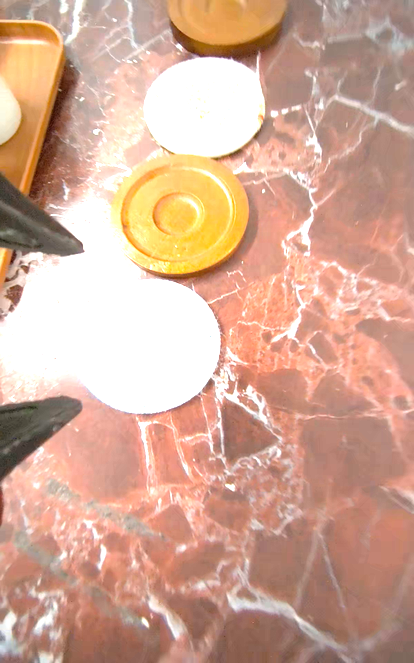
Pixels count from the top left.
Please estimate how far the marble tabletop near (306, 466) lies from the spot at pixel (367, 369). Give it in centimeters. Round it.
That's roughly 8 centimetres.
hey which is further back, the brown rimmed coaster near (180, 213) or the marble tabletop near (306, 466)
Farther: the brown rimmed coaster
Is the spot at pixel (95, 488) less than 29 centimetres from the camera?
Yes.
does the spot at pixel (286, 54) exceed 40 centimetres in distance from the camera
No.
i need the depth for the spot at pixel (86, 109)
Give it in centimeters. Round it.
Looks like 23 centimetres.
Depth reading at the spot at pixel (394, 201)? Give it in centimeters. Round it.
Around 20 centimetres.
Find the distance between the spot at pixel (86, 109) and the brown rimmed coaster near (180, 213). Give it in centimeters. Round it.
Somewhere around 15 centimetres.
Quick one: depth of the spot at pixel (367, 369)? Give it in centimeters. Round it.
Depth: 18 centimetres.
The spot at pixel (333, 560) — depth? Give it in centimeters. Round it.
Roughly 16 centimetres.
